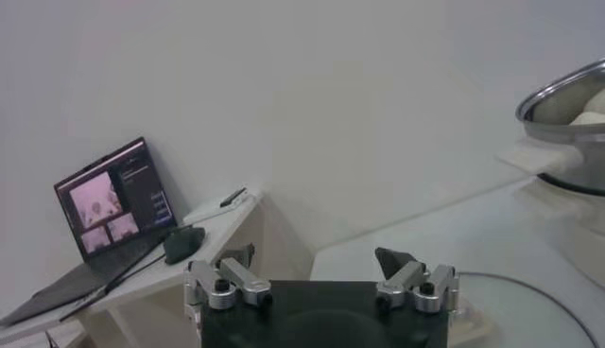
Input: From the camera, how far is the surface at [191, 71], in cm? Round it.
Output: approximately 74 centimetres
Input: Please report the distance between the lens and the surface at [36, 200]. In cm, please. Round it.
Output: approximately 94 centimetres
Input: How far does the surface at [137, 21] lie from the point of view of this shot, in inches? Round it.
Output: approximately 29 inches
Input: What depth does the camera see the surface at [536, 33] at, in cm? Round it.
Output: approximately 58 centimetres
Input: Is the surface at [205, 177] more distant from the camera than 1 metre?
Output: no
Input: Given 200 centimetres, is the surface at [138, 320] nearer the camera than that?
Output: yes
